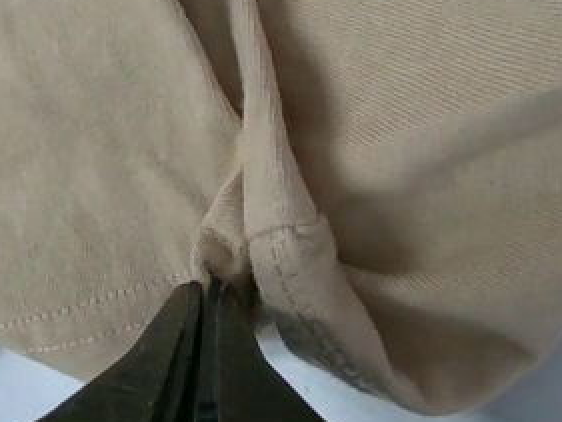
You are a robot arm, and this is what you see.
Point (435, 27) has a depth from the camera of 11.9 cm.
Looking at point (557, 359) and point (163, 383), what sits nearer the lens is point (163, 383).
Comparing point (177, 129) and point (301, 239), the more distant object is point (177, 129).
The real-world distance between point (81, 103) and point (557, 359) is approximately 10.3 cm.
